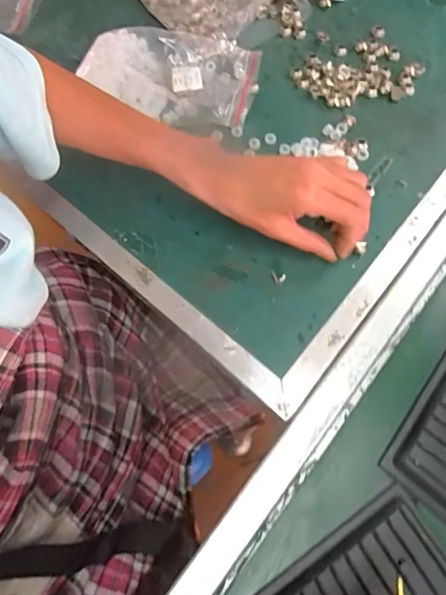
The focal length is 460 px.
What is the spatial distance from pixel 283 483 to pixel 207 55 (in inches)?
16.20

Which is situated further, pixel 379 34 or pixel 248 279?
pixel 379 34

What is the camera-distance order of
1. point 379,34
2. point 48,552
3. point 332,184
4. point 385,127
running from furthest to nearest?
point 379,34 > point 385,127 > point 48,552 > point 332,184

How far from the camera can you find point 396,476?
1.115 ft

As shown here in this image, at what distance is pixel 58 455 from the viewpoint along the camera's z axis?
37.5 centimetres

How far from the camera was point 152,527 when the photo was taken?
47.9cm

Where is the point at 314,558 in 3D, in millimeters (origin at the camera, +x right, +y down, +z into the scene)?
(57, 160, 320)

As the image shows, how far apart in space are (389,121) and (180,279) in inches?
10.76

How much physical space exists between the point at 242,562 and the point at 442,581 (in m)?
0.120

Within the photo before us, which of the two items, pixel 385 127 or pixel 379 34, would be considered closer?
pixel 385 127

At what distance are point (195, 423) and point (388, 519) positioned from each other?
299 millimetres

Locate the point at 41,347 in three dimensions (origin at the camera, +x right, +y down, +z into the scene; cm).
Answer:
(-13.8, 3.5, 35.5)

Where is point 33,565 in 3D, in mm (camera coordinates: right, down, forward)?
(-137, 189, 364)

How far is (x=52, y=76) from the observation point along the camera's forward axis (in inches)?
13.77

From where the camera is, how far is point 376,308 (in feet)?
1.231

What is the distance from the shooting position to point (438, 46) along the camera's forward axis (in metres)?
0.493

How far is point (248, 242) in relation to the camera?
1.307ft

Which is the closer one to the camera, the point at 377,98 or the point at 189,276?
the point at 189,276

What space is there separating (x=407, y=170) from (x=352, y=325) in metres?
0.171

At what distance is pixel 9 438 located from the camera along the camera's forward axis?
1.057 ft

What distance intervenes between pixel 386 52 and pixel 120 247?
0.371m

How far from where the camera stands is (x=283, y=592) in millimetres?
311

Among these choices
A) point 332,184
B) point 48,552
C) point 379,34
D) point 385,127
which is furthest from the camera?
point 379,34
